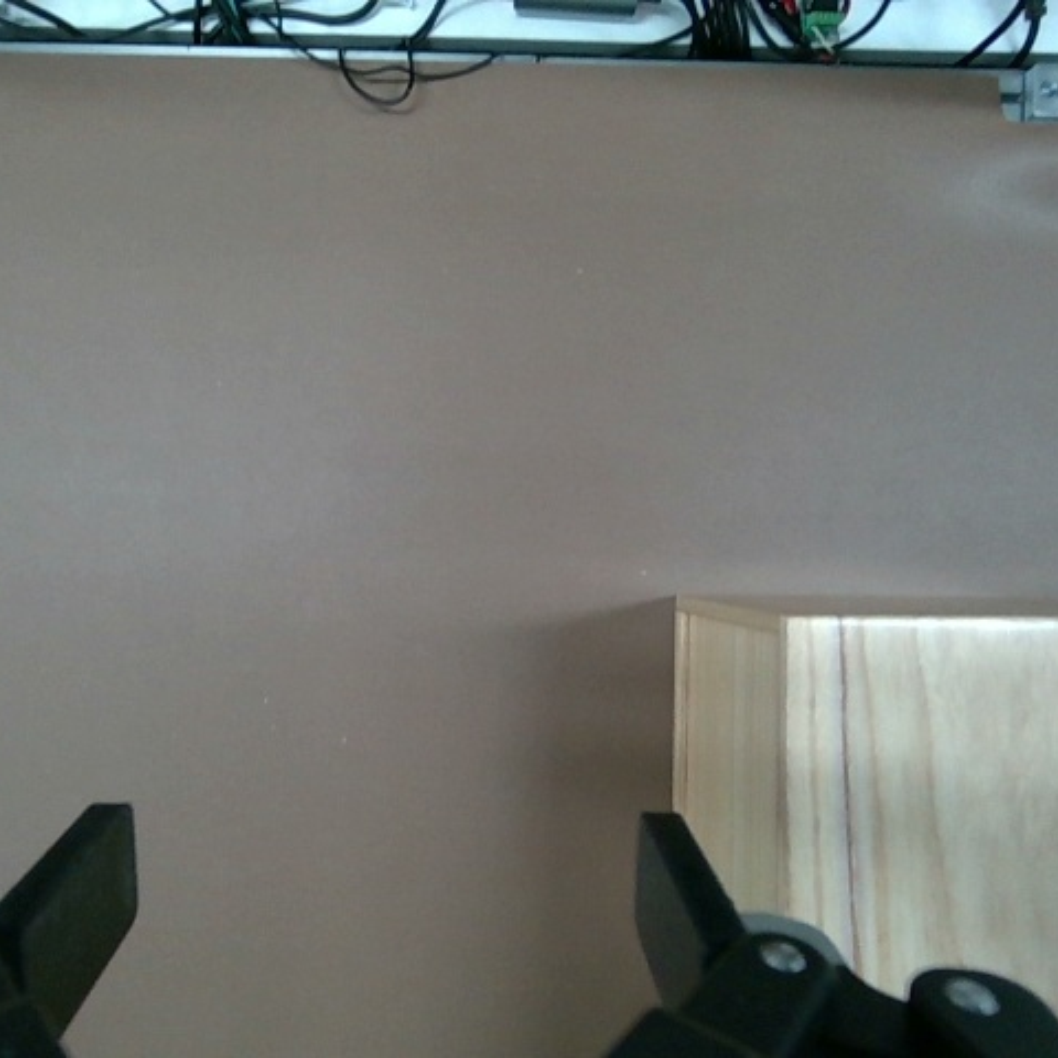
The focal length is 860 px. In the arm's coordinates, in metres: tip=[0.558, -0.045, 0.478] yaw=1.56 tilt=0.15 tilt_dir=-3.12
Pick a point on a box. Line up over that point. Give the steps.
Box: at (920, 772)
Going straight down, the gripper lands at: (434, 659)
Gap right in the image ≈ 0.252 m
Gap up in the image ≈ -0.046 m
Image right, in the arm's axes = (cos(yaw), sin(yaw)) = (cos(1.56), sin(1.56)) = (0.011, 1.000)
Image up, in the arm's axes = (-sin(yaw), cos(yaw)) = (-1.000, 0.011)
Move = gap right × image right + gap up × image up = 0.252 × (0.011, 1.000) + (-0.046) × (-1.000, 0.011) = (0.049, 0.251) m
Target = tip + move = (0.558, -0.045) + (0.049, 0.251) = (0.607, 0.206) m
Distance to move = √(0.049² + 0.251²) = 0.256 m
Lined up already (within 0.02 m)? 0.256 ≥ 0.02, so no
